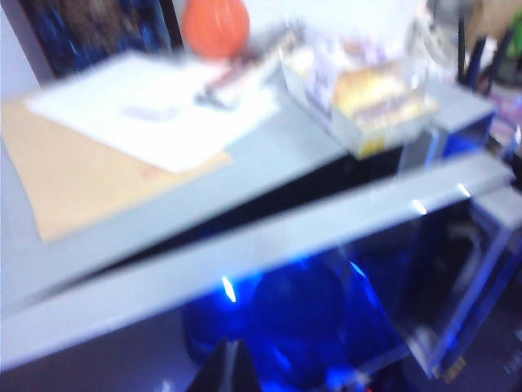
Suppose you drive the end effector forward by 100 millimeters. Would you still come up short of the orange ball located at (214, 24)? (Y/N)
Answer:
Y
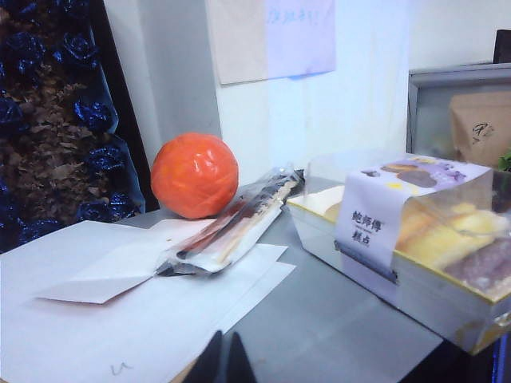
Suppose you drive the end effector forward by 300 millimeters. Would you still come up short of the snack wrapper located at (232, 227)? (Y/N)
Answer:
N
